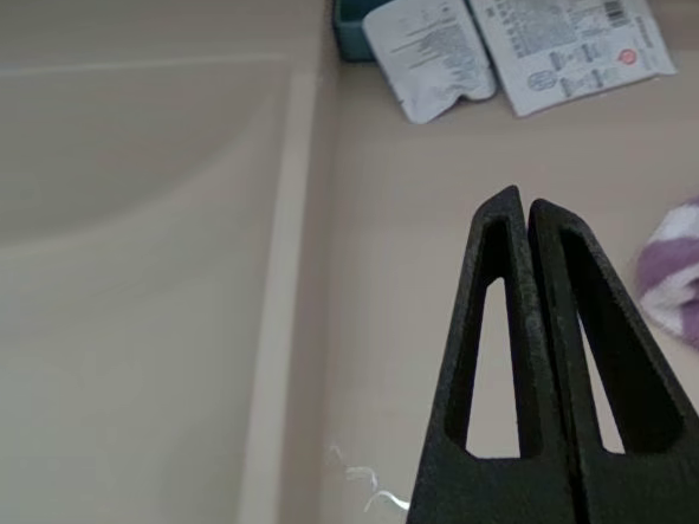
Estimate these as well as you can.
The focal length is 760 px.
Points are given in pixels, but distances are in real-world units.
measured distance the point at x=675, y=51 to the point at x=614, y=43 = 51 millimeters.
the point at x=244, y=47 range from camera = 453 millimeters.
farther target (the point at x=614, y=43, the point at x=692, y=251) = The point at x=614, y=43.
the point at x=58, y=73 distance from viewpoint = 467 millimeters.
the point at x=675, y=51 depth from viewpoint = 472 millimeters.
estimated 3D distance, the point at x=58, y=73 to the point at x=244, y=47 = 109 millimeters.
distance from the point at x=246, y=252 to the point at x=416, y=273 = 95 millimeters.
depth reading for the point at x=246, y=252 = 424 millimeters.
